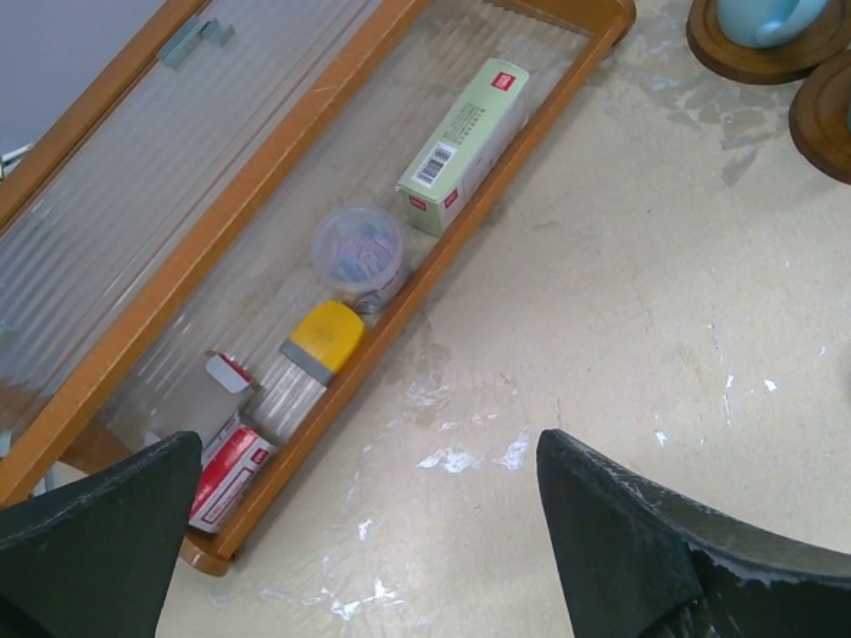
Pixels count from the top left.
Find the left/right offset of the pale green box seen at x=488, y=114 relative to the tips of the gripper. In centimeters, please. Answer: From here, 7.0 cm to the right.
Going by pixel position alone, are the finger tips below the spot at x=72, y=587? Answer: No.
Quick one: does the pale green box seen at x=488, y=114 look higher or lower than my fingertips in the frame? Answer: The pale green box seen at x=488, y=114 is higher in the frame.
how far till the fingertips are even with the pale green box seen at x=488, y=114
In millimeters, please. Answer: Looks like 282 mm.
